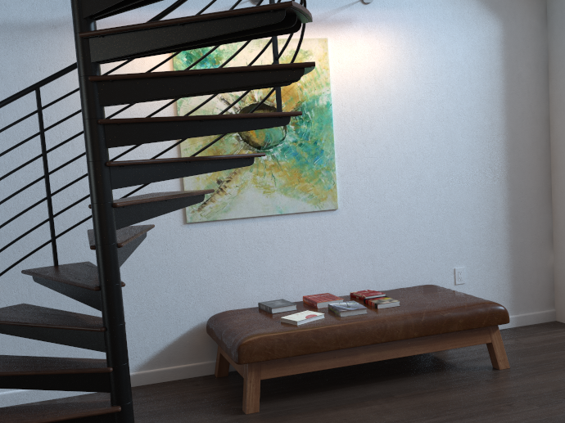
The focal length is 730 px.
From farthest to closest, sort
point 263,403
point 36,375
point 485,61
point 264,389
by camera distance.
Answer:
point 485,61, point 264,389, point 263,403, point 36,375

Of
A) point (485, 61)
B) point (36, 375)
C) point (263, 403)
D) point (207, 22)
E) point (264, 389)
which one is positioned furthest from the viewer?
point (485, 61)

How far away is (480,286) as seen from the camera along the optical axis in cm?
560

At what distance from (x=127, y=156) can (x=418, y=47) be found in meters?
2.24

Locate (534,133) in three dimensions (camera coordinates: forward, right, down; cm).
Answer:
(567, 196, -60)

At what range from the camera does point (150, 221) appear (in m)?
4.82

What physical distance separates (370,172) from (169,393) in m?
2.10

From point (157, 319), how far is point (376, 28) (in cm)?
256

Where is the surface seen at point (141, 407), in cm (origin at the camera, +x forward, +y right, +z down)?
(438, -86, 120)

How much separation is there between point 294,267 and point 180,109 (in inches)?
52.9

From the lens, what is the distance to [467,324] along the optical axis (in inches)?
178

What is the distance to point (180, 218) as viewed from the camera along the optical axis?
4882mm

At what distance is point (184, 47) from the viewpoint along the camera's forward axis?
3.22 meters

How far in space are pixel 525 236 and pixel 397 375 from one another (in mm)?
1787

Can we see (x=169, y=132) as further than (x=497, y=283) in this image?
No

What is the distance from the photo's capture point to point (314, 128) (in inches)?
202

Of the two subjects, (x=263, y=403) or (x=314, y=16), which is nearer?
(x=263, y=403)

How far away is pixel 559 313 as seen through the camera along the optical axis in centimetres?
576

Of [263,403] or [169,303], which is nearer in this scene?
[263,403]

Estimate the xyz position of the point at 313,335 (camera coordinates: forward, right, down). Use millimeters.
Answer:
(4235, 180, 731)

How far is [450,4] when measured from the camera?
5.40 metres

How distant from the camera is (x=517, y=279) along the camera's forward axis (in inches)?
224

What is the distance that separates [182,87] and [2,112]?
5.97 feet
